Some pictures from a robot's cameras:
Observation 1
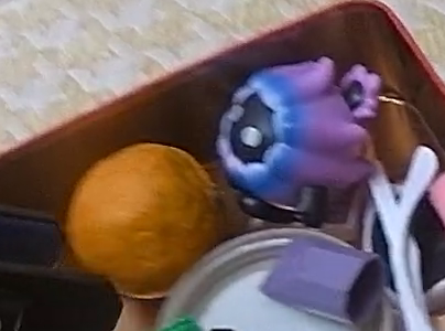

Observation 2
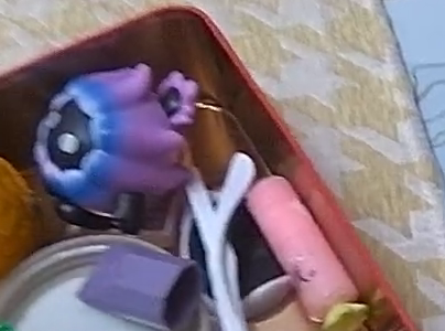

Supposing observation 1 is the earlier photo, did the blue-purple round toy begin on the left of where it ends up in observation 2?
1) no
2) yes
1) no
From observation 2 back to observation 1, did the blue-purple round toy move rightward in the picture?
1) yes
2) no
1) yes
